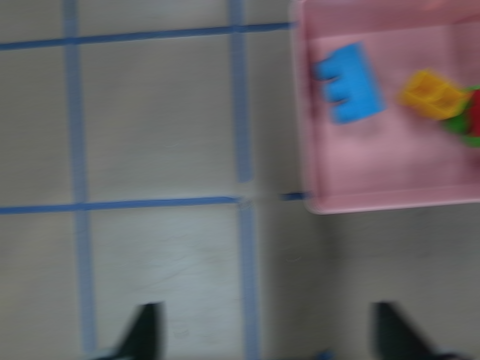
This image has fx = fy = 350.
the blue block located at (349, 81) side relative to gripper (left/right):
Right.
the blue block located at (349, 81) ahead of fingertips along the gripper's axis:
30.9 centimeters.
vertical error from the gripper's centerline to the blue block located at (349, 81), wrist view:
15.3 centimeters up.
